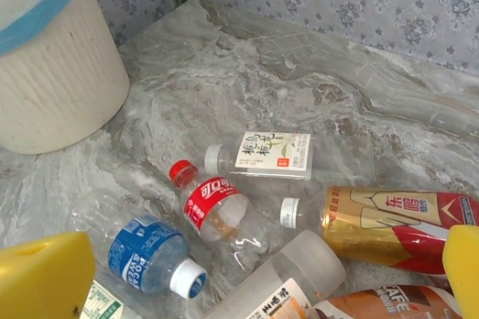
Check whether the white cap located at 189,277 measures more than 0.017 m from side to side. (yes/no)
Yes
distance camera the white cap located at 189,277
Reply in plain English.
About 0.324 m from the camera.
